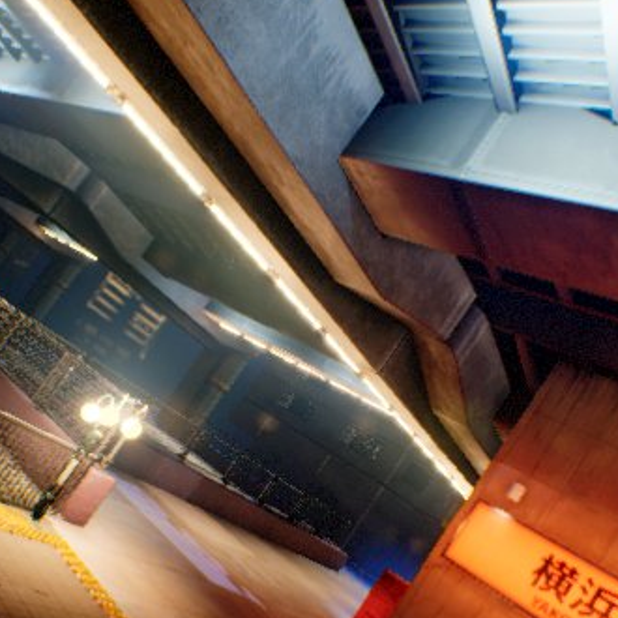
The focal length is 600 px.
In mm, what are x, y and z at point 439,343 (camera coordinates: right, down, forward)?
(3473, 1029, 16125)

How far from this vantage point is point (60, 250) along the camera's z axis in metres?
57.4

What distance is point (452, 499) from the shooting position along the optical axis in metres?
39.5

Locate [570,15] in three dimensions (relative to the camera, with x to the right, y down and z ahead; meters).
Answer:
(3.21, -3.48, 8.21)

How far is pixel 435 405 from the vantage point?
60.6 ft

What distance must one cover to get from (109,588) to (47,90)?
55.4ft

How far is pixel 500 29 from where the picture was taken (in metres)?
8.85

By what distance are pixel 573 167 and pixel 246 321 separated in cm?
2774

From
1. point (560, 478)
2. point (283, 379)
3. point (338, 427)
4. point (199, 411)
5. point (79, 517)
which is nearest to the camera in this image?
point (79, 517)

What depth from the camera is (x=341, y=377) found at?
29548 mm

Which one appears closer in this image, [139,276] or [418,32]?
[418,32]

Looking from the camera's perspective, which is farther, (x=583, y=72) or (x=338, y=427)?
(x=338, y=427)

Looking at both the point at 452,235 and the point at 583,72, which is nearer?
the point at 583,72

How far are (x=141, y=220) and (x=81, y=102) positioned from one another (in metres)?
15.2

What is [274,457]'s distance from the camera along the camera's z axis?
53724 mm

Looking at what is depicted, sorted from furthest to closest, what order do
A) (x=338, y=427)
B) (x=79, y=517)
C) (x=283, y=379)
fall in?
(x=283, y=379), (x=338, y=427), (x=79, y=517)

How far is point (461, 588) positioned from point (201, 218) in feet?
61.6

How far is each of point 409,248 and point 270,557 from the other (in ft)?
36.2

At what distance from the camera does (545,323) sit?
1602cm

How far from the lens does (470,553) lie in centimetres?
1317

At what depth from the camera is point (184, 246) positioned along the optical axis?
106 feet

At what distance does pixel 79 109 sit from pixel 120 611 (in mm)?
15097

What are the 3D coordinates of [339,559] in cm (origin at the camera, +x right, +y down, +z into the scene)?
(140, 1139, 2560)
